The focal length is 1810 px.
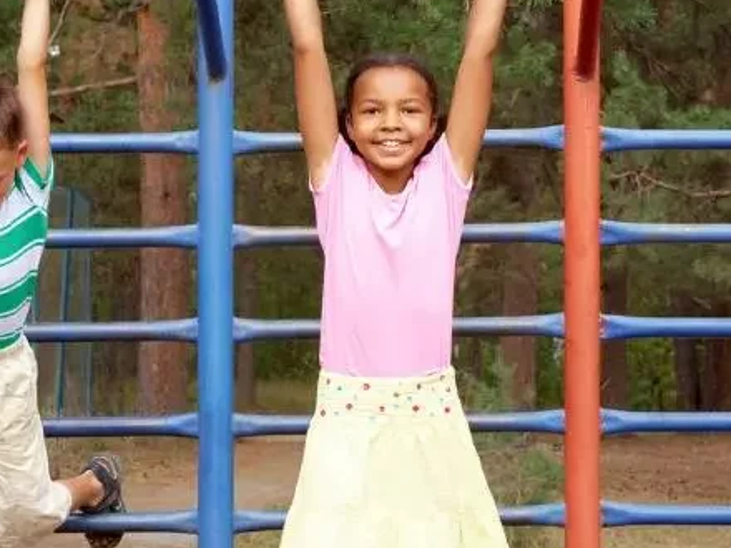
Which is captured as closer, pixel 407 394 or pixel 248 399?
pixel 407 394

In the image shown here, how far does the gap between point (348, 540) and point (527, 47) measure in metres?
7.55

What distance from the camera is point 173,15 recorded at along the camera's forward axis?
11.4 meters

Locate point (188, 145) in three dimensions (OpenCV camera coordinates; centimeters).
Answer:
(-36, -26, 372)

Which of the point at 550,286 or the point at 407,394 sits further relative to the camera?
the point at 550,286

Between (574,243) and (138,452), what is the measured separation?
11.9 m

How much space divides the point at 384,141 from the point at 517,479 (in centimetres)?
429

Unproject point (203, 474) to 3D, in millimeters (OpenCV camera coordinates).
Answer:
(-324, 401, 3626)

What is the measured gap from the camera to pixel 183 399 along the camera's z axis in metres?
14.3

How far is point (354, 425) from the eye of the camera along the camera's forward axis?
10.4 feet

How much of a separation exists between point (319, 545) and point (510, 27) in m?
8.41

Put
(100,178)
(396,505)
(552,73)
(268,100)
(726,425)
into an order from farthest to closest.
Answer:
(100,178) → (268,100) → (552,73) → (726,425) → (396,505)

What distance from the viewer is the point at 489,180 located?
15.3 meters

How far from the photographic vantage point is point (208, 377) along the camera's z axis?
3.61m

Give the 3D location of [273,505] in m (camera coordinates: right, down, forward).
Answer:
(-0.57, 1.43, 11.20)

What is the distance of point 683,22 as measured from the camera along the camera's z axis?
1494cm

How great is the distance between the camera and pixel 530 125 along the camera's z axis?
15177 millimetres

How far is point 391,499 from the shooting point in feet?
10.3

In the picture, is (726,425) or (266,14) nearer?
(726,425)

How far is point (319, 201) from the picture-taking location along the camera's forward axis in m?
3.27

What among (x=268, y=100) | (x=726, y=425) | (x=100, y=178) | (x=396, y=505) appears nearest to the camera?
(x=396, y=505)

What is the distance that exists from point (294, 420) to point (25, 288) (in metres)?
0.63

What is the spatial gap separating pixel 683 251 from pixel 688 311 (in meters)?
8.56
